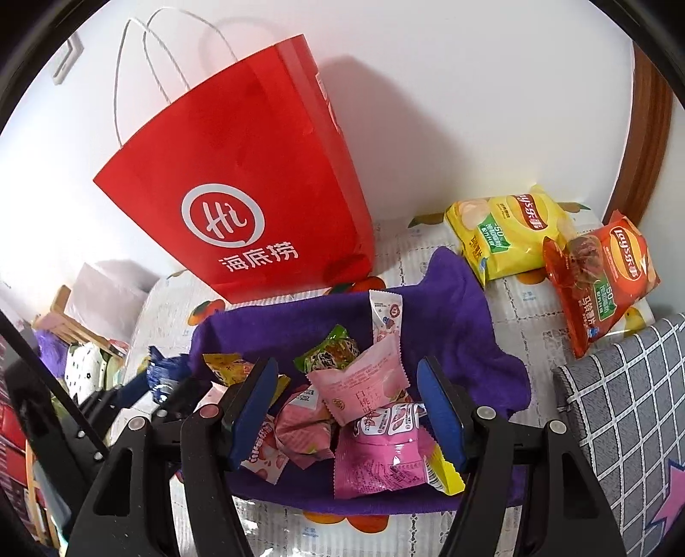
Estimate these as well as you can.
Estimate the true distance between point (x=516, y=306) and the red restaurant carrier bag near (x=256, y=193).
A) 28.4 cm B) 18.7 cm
A
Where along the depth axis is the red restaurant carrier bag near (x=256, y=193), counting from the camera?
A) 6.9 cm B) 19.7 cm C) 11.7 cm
B
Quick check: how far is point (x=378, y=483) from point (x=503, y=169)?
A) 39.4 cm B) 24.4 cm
A
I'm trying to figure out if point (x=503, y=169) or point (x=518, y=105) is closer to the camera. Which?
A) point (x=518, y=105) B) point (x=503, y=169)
A
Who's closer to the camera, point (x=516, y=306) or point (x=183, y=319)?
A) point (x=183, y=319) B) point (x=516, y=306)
B
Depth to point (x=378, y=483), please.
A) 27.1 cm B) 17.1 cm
B
